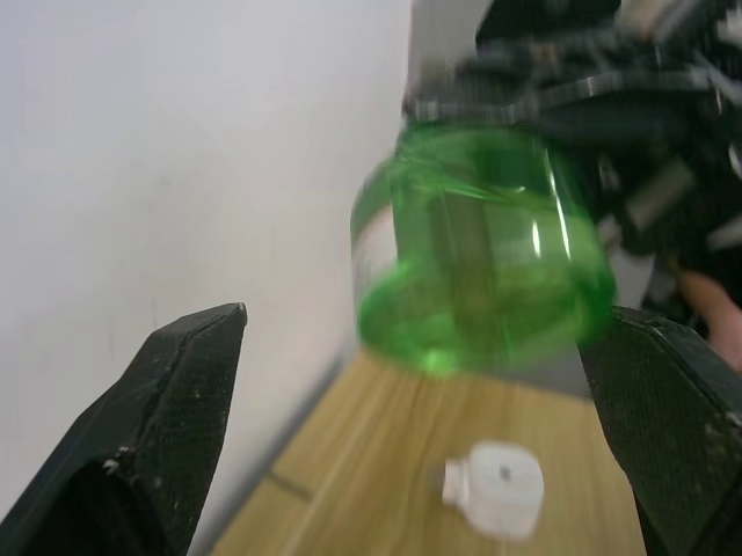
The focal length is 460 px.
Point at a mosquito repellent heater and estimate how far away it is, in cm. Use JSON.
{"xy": [493, 492], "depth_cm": 33.6}
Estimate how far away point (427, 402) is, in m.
0.489
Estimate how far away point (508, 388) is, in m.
0.514
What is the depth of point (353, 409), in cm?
47.3
